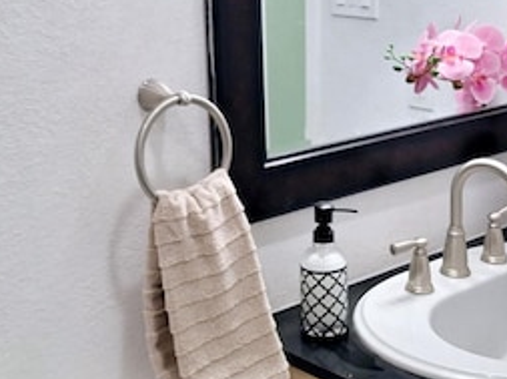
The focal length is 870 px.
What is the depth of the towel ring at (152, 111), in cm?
112.5
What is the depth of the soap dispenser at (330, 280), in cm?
120.1
